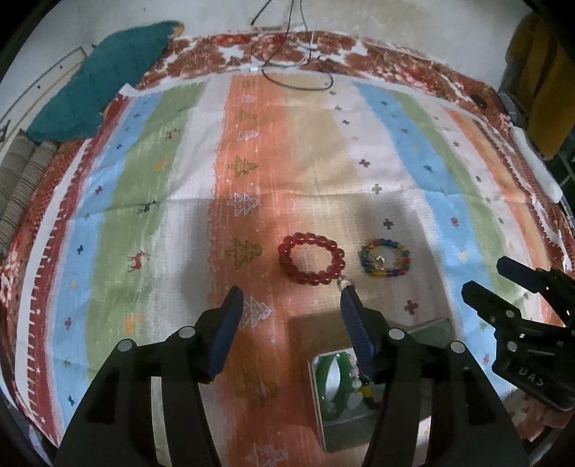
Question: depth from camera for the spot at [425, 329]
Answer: Around 15.8 centimetres

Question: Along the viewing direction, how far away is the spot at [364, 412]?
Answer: Around 17.1 centimetres

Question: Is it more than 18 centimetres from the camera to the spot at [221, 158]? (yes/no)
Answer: Yes

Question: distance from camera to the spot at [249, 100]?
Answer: Around 38.3 centimetres

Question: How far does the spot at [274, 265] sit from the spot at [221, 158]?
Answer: Around 18.3 centimetres

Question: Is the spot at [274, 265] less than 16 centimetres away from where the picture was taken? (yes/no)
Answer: No

